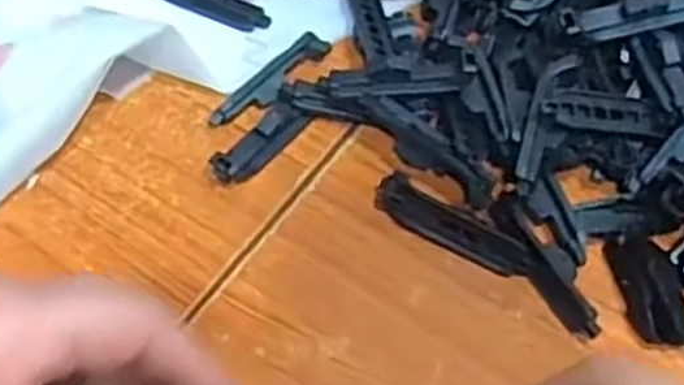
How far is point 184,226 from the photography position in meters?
0.423

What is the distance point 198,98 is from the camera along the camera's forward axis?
46.7cm

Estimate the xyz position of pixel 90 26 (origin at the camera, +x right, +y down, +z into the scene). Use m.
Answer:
(-0.118, -0.078, 0.423)

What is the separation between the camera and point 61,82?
412 mm

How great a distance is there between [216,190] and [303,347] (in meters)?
0.089

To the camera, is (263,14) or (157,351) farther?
(263,14)

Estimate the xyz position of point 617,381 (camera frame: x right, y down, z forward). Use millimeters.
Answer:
(84, 58, 295)

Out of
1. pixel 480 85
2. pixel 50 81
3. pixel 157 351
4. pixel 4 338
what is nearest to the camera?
pixel 4 338

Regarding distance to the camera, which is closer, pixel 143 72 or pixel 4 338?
pixel 4 338

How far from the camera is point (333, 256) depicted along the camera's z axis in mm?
422

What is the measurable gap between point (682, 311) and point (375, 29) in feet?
0.664

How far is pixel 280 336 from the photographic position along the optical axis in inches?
15.64

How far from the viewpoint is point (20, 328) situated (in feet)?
0.736

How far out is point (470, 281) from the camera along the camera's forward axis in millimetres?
428

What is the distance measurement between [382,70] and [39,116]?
164mm

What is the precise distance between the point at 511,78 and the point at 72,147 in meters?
0.217

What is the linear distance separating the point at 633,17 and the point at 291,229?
19.0cm

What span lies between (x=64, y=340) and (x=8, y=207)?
0.203 meters

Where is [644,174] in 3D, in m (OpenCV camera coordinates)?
(0.142, -0.009, 0.449)

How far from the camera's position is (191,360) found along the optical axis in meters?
0.262

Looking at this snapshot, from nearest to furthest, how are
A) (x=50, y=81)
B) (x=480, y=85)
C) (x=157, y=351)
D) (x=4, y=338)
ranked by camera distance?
(x=4, y=338)
(x=157, y=351)
(x=50, y=81)
(x=480, y=85)

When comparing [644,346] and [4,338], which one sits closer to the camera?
[4,338]

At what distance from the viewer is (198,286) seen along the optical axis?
0.405m
